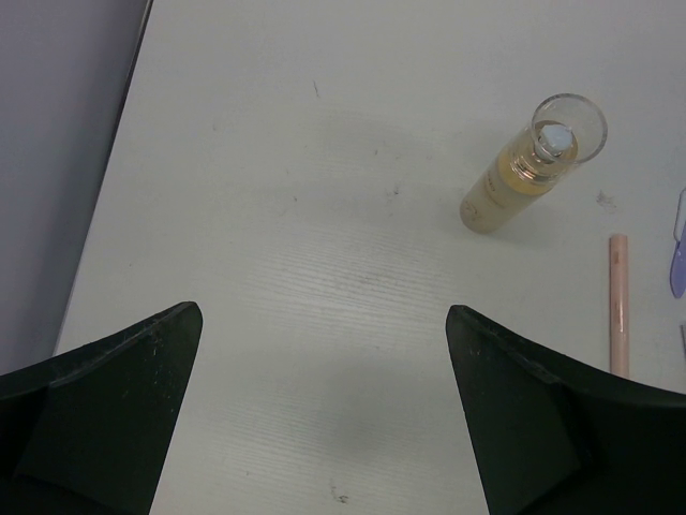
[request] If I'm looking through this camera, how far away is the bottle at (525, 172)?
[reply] 10.2 in.
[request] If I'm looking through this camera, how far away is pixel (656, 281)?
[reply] 14.5 in.
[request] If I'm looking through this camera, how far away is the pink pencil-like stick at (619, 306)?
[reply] 14.3 in.
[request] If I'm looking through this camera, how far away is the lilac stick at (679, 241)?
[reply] 14.6 in.
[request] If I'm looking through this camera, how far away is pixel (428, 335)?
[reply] 14.6 in.
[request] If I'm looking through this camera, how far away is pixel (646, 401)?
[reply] 2.4 in.
